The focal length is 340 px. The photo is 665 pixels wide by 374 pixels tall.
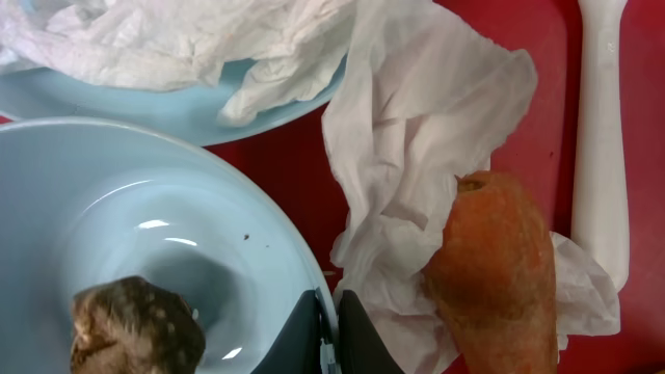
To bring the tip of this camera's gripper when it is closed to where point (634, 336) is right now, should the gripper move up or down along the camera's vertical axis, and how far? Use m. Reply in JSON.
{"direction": "down", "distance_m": 0.027}

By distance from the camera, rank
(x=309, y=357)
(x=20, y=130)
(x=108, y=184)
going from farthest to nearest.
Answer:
(x=108, y=184) > (x=20, y=130) > (x=309, y=357)

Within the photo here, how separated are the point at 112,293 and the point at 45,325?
40mm

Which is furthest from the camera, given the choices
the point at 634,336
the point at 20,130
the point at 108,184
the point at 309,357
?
the point at 634,336

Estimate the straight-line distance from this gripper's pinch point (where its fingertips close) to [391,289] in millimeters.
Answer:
23

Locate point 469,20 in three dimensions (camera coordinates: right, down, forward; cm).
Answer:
(4.7, -5.8, 11.5)

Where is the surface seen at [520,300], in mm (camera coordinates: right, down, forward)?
(50, 30, 90)

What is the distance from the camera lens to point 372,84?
3.22 inches

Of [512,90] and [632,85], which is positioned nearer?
[512,90]

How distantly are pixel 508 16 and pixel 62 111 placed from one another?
5.81 inches

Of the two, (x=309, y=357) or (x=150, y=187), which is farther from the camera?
(x=150, y=187)

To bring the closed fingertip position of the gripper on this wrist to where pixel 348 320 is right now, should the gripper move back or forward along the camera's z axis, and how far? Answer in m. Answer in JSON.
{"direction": "back", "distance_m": 0.022}

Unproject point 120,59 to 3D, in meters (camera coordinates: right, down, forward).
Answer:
(-0.061, -0.037, 0.095)

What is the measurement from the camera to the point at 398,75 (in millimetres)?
83

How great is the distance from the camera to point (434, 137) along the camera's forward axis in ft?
0.281

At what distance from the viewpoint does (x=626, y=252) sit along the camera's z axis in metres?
0.124

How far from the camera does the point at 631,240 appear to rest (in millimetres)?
131

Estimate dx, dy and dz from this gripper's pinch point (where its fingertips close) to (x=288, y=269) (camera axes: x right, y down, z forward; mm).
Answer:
(-13, -7, 13)

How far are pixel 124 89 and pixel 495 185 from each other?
110 mm

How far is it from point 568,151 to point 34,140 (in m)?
0.171

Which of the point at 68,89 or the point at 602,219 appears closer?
the point at 68,89

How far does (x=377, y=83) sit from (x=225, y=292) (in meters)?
0.085

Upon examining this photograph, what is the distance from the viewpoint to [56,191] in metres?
0.101

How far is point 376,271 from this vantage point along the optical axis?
103 millimetres

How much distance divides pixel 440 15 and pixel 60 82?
0.109 metres

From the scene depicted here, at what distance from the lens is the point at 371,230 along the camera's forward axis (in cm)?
9.1

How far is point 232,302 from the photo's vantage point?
0.383ft
